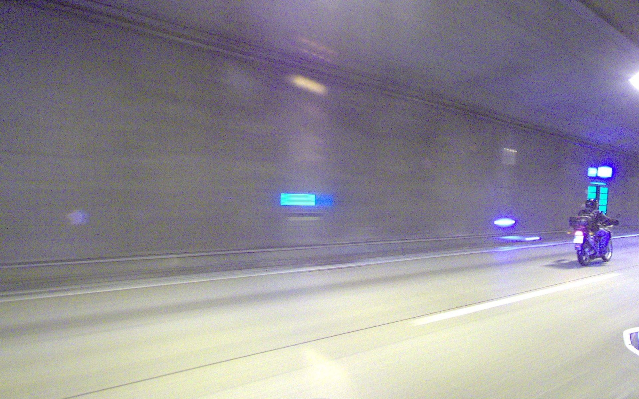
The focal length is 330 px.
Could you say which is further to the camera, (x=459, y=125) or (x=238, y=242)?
(x=459, y=125)

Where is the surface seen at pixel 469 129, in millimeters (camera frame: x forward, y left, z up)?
(13098, -5905, 2776)

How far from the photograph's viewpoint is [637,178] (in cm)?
2467

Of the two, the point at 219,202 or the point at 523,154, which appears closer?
the point at 219,202

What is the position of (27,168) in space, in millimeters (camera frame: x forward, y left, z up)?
(6073, 5467, 601)

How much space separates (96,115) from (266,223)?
4.29 m

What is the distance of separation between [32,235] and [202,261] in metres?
3.07

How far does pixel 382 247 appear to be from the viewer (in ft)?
32.1

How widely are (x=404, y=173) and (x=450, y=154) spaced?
2.57 m

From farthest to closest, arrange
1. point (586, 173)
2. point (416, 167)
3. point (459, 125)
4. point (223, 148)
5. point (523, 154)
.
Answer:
point (586, 173)
point (523, 154)
point (459, 125)
point (416, 167)
point (223, 148)

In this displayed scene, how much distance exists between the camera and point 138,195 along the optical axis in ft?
23.1

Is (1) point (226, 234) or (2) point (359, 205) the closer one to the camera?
(1) point (226, 234)

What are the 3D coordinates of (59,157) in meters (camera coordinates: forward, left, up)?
(6.29, 5.05, 0.81)

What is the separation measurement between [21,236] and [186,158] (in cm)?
326

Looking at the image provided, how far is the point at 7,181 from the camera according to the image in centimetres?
599

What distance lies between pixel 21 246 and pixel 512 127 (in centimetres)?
1699

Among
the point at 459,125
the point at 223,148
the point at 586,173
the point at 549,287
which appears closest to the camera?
the point at 549,287

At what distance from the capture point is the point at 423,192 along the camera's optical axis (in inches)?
463

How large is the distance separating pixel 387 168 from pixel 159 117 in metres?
6.81

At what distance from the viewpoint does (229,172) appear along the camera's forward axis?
26.4ft

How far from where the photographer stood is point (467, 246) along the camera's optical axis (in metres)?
11.4

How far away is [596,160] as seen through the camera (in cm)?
2004

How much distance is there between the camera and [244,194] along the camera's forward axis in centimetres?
825
